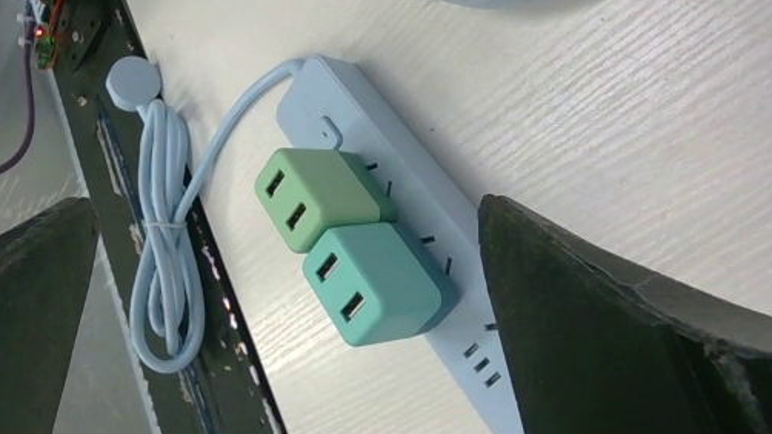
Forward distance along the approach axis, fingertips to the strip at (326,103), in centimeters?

12.7 centimeters

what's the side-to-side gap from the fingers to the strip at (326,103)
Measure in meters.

0.019 meters right

